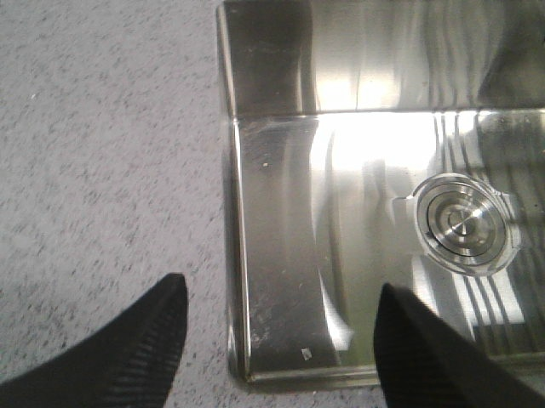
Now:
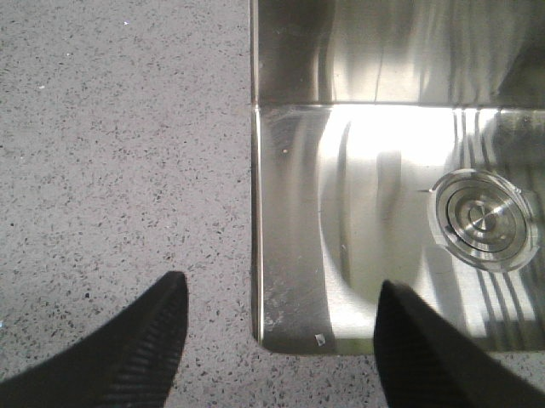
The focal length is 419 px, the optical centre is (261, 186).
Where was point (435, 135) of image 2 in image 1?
[415, 140]
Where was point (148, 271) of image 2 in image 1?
hidden
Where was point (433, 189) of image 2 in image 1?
[414, 195]
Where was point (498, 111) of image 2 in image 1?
[477, 113]
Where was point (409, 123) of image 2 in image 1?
[389, 129]
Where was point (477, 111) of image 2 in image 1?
[456, 114]
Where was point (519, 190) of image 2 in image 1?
[498, 192]
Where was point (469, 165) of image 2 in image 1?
[450, 169]
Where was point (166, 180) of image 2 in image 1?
[139, 220]
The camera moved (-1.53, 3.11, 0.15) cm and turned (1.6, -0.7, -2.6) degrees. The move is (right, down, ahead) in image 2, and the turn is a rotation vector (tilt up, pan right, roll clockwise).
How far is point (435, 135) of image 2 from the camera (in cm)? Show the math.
Match in image 1: (415, 140)
Lens distortion: small
Without the rotation = (415, 140) rotated by (-1.6, 0.7, 2.6) degrees = (422, 159)
Disparity in y = 159 - 135 = 24 px
Pixels from centre = 159 - 186 = -27 px
Depth = (focal length * move down - pixels from centre * move ahead) / disparity = (419 * 3.11 - (-27) * 0.15) / 24 = (1303.09 - (-4.05)) / 24 = 1307.14 / 24 = 54.5 cm
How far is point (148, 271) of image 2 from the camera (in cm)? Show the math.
Match in image 1: hidden, so can't triangulate
Depth by eye: about 25.1 cm
